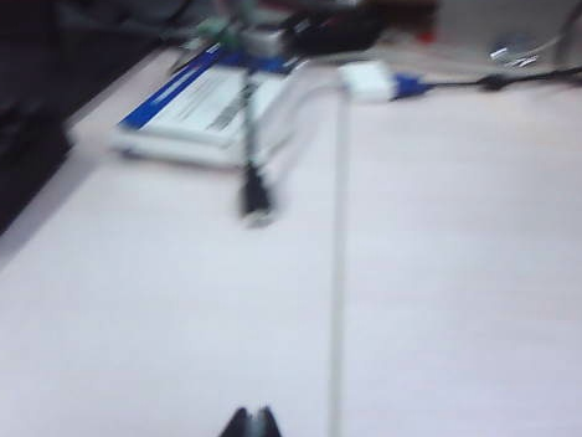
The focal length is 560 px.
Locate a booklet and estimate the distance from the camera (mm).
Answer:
(205,114), 435 mm

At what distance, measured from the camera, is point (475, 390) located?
0.855 ft

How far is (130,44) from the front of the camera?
0.595 meters

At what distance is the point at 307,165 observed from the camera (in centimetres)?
42.3

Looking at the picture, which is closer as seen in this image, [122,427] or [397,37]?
[122,427]

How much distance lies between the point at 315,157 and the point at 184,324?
191mm

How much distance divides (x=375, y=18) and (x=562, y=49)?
0.654ft

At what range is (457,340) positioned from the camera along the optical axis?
0.934 ft

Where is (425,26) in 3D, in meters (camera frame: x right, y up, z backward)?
(0.157, 0.225, -0.652)

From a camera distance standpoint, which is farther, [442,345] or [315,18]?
[315,18]

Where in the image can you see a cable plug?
(255, 202)

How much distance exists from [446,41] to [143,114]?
0.365 meters

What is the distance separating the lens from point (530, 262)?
33.6cm

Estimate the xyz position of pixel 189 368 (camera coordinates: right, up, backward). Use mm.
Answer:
(-48, -70, -268)

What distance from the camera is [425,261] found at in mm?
335

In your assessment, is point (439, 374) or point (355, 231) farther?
point (355, 231)

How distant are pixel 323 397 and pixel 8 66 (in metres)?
0.449

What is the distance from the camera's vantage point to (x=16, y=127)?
36.9 cm

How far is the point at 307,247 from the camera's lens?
0.342 meters
